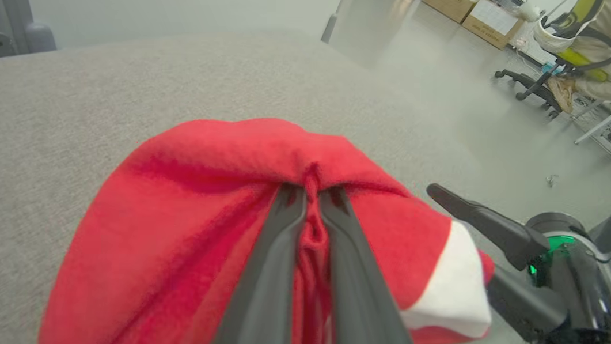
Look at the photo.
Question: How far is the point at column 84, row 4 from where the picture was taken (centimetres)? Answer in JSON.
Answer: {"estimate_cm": 50.7}

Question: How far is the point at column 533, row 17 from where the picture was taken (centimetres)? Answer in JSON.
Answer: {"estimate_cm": 275.6}

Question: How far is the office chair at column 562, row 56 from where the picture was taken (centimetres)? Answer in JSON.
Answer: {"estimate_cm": 175.0}

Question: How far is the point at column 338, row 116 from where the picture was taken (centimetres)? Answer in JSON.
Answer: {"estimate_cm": 37.5}

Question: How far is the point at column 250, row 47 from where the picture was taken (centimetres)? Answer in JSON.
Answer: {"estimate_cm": 42.4}

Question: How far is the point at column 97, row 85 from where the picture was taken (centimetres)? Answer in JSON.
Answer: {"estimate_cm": 26.2}

